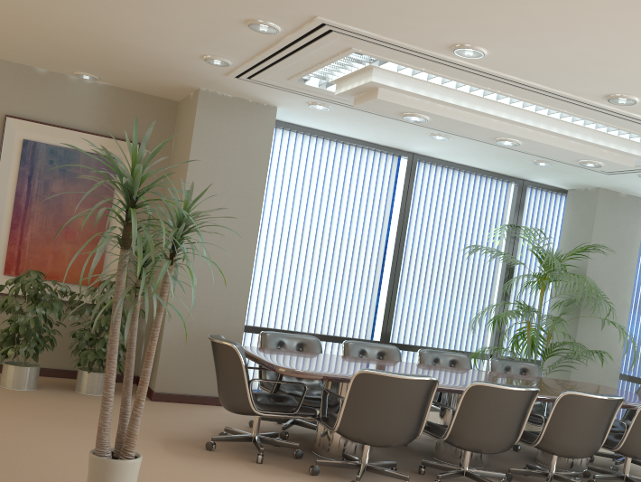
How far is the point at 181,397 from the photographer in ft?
25.6

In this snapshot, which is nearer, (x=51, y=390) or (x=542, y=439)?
(x=542, y=439)

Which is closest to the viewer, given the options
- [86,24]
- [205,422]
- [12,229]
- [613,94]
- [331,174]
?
[613,94]

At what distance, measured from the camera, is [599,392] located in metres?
7.27

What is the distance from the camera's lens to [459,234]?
986 centimetres

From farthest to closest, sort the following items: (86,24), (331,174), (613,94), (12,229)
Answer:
(331,174)
(12,229)
(86,24)
(613,94)

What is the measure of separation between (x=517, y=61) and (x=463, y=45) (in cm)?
42

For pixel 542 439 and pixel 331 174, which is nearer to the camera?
pixel 542 439

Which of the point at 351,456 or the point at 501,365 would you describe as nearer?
the point at 351,456

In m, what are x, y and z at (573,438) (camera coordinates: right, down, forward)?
(1.96, 1.52, 5.98)

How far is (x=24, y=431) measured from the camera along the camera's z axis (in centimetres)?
581

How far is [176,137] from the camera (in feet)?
28.1

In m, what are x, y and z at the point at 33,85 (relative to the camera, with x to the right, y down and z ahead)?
(-2.82, -1.52, 8.19)

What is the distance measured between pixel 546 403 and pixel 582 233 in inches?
126

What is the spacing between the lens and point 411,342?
9600 millimetres

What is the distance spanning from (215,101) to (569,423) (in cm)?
446

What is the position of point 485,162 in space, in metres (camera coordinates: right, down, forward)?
(1.93, -0.92, 9.30)

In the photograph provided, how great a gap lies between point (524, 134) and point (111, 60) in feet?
12.1

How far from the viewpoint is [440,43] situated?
525 centimetres

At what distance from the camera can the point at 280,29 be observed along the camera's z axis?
554cm

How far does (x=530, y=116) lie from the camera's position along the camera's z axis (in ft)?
21.8

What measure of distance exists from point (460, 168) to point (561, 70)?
4.36m

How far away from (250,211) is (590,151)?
3.31 meters
